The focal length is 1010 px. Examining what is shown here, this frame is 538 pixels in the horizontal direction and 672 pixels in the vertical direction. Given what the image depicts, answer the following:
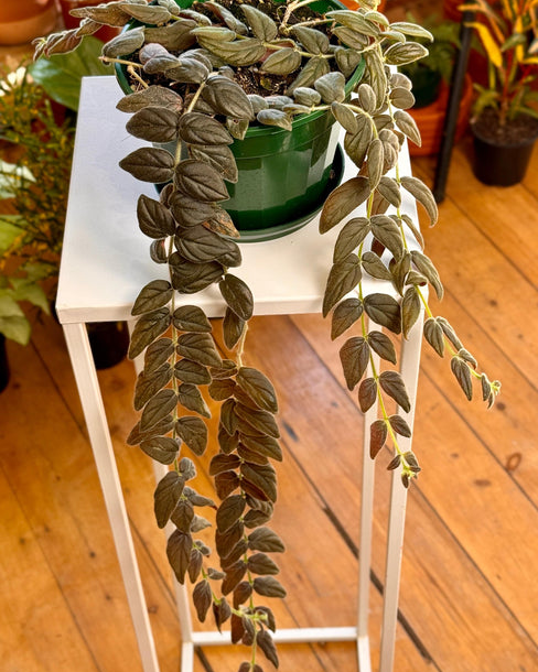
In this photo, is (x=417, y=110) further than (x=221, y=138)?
Yes

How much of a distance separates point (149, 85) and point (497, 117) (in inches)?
62.5

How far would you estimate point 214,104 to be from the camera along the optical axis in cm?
80

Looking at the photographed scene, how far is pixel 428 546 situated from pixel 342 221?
0.94m

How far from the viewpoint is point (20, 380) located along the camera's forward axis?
202cm

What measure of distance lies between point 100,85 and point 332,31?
1.07 feet

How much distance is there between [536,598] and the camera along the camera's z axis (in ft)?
5.58

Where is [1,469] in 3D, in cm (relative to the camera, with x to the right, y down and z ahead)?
(-50, 25, 189)

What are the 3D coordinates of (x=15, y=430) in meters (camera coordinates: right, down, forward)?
(-0.48, 0.18, 1.94)

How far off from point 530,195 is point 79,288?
1.60 m

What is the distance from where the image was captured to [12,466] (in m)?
1.90

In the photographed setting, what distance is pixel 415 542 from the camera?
1773 mm

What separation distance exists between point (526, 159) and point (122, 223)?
152 centimetres

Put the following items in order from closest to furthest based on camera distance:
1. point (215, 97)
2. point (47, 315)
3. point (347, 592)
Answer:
point (215, 97) < point (347, 592) < point (47, 315)

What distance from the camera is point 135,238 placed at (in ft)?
3.14

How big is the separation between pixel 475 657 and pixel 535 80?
1482mm

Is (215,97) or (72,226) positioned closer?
(215,97)

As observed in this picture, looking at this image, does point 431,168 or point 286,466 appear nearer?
point 286,466

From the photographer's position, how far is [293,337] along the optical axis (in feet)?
6.77

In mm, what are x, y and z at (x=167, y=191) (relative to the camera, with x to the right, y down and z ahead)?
(-85, -120, 843)

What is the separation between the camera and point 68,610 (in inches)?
67.7

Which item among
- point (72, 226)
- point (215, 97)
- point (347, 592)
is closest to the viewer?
point (215, 97)

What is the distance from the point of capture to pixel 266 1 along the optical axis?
3.10ft
